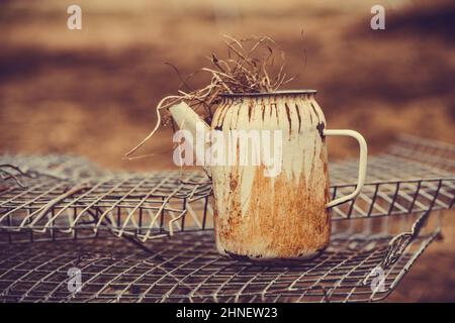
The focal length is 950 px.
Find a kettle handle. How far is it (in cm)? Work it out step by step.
Position in the image: (360, 164)
Edge pixels: (349, 200), (353, 130)
Size in the image = sqrt((353 - 349)**2 + (200 - 130)**2) = 70 px
Physical size ~ 7.0 cm
Depth = focal length * physical size / size in the image = 950 * 7.0 / 70 = 95.0 cm
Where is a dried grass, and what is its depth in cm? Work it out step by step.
Position in the image: (226, 78)
Edge pixels: (125, 154), (277, 49)
Size in the image = sqrt((277 - 125)**2 + (154 - 49)**2) = 185 px
Physical size ~ 19.6 cm
Depth = focal length * physical size / size in the image = 950 * 19.6 / 185 = 100.6 cm
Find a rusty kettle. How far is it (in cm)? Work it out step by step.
Position in the image: (283, 193)
Edge pixels: (257, 94), (287, 257)
Size in the image = sqrt((287 - 257)**2 + (257 - 94)**2) = 166 px
Physical size ~ 16.6 cm
Depth = focal length * physical size / size in the image = 950 * 16.6 / 166 = 95.0 cm
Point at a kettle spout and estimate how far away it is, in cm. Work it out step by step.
Position in the image: (194, 129)
Edge pixels: (179, 103), (210, 176)
Size in the image = sqrt((210 - 179)**2 + (176 - 103)**2) = 79 px
Physical size ~ 8.2 cm
Depth = focal length * physical size / size in the image = 950 * 8.2 / 79 = 98.6 cm
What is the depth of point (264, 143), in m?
0.927
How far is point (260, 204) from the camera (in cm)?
94.7
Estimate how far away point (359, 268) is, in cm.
102.1
